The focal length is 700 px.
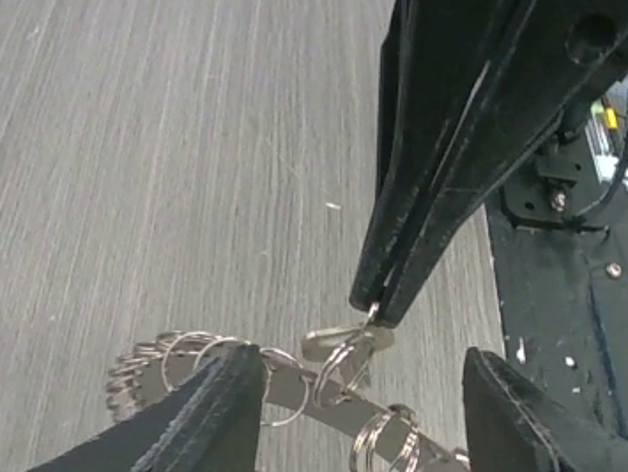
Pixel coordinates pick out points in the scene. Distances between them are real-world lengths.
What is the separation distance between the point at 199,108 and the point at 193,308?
0.471 ft

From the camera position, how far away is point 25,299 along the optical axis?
34.9 cm

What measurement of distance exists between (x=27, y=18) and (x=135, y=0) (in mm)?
71

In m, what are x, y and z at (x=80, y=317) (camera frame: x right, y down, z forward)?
(-0.113, 0.040, 0.346)

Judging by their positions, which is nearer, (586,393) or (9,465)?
(9,465)

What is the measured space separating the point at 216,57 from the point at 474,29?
0.365 m

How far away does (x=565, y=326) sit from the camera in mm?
382

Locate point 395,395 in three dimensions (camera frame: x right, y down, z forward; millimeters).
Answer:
(41, 80, 343)

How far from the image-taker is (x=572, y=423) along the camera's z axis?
9.4 centimetres

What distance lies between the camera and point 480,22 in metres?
0.128

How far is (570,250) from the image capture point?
1.364 feet

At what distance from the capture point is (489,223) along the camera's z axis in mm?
421

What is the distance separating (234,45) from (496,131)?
0.374 m

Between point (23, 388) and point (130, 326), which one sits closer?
point (23, 388)

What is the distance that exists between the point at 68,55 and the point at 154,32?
0.059 m

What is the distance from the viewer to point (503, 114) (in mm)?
135

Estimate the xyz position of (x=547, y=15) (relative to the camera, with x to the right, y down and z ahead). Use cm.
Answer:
(4.2, -4.0, 12.3)

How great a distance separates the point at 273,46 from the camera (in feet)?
1.604

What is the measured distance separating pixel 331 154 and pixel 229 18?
0.455 ft

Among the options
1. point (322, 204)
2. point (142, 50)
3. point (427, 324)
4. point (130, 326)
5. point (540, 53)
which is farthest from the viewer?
point (142, 50)

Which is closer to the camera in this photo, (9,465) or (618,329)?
(9,465)

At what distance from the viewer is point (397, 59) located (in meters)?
0.185

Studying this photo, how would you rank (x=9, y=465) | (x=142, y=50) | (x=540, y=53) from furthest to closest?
1. (x=142, y=50)
2. (x=9, y=465)
3. (x=540, y=53)
